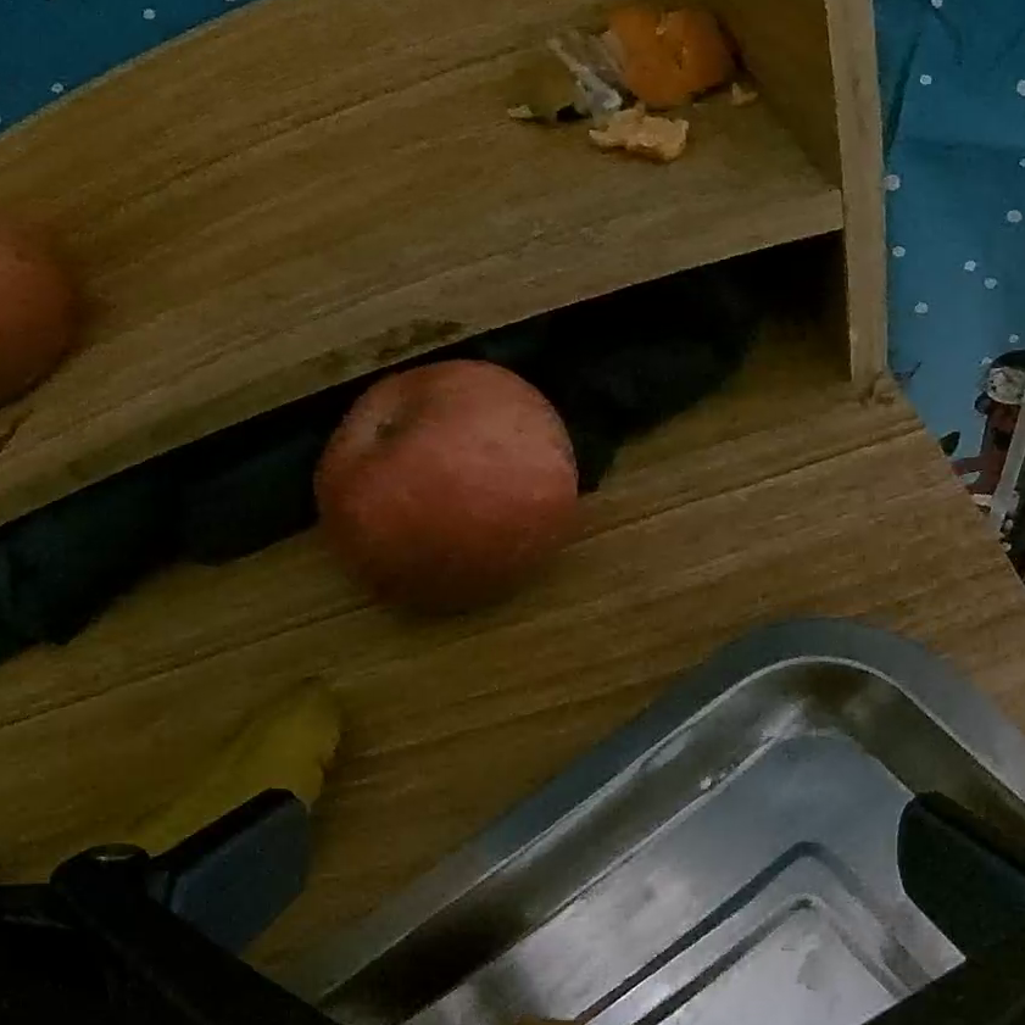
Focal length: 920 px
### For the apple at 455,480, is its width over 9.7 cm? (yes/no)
No

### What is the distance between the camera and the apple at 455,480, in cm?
I'd say 20.6 cm.

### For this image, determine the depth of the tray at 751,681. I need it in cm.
The camera is 19.9 cm from the tray at 751,681.

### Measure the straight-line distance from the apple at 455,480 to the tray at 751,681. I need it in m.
About 0.080 m, straight-line.

